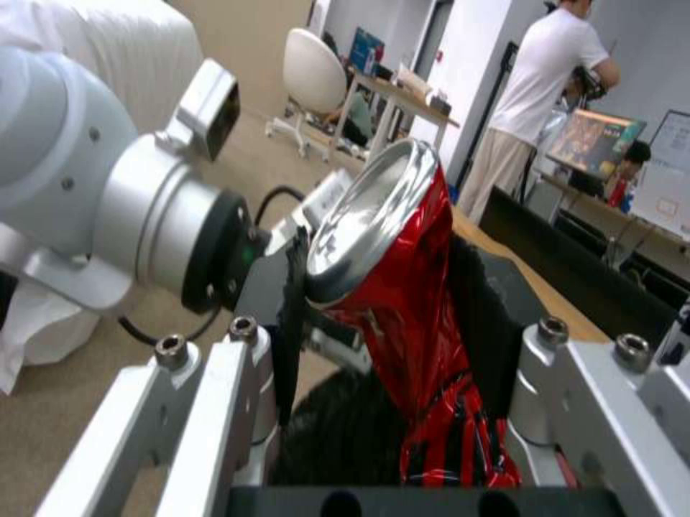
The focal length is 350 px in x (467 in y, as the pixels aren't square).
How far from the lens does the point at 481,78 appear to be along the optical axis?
11.503 feet

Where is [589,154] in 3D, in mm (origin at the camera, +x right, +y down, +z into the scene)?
(1792, -569, 2568)

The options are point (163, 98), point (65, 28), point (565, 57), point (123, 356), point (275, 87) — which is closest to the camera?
point (65, 28)

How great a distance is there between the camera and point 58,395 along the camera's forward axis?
692 millimetres

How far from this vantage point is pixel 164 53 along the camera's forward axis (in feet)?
3.885

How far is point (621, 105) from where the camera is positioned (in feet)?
13.238

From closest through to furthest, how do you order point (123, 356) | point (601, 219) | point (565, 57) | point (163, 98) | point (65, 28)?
point (65, 28) → point (123, 356) → point (163, 98) → point (565, 57) → point (601, 219)

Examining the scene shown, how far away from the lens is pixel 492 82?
3.548 metres

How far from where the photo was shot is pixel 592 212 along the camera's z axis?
8.294 feet

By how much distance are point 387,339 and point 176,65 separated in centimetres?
149.2

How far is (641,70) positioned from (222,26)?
447.1 cm

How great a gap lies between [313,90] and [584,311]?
2.472 m

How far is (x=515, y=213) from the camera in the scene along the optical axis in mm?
1724

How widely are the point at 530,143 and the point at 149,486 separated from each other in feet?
7.675

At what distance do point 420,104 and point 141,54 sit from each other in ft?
6.723

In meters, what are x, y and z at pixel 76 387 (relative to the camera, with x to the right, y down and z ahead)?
(-0.551, 0.200, 0.717)

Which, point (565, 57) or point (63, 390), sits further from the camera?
point (565, 57)

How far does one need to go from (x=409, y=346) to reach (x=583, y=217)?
3140 mm

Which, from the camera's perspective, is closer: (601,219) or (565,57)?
(565,57)

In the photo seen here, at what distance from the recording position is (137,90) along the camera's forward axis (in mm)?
975

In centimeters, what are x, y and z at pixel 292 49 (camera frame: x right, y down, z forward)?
(-44.4, -131.5, 294.8)

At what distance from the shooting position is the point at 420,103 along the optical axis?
263.3 cm

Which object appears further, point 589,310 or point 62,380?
point 589,310
